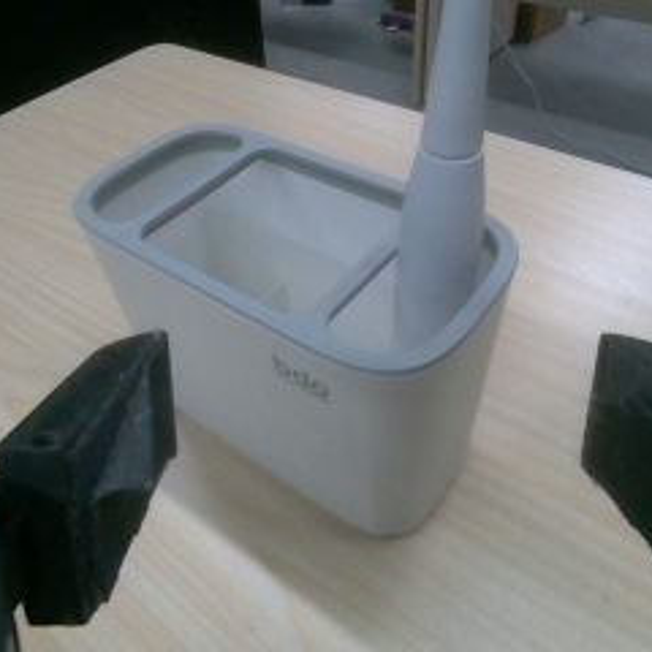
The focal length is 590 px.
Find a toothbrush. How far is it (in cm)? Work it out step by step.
Pixel: (444, 205)
Endpoints: (412, 171), (483, 176)
Apparent size = √((483 − 412)² + (176 − 171)²) = 71 px
Real size ≈ 1.8 cm
Distance = focal length × real size / apparent size = 590 × 1.8 / 71 = 15.0 cm
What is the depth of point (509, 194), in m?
0.390
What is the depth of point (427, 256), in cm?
16.6
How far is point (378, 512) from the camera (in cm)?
21.4
